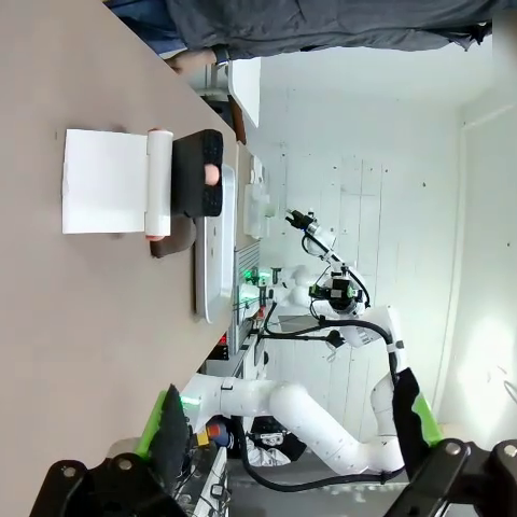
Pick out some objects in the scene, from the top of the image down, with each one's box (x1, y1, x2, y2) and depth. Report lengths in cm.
- white paper roll: [144, 130, 173, 236]; 37.5 cm
- white tray: [195, 165, 237, 323]; 96.5 cm

